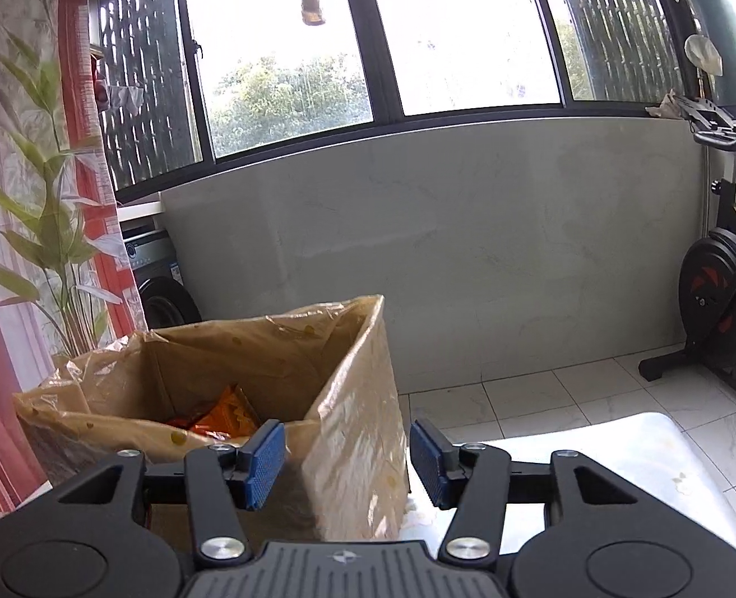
For this image, is the spot at (x=375, y=306) less than 60 cm away from the camera?
Yes

Range to the spot at (x=366, y=233)?
151 cm

the depth at the spot at (x=488, y=520)?
6 cm

How far away does the spot at (x=624, y=117) sit from the point where this was shot?
132 cm

Along the viewing direction, how far away is the spot at (x=401, y=185)?
145 cm

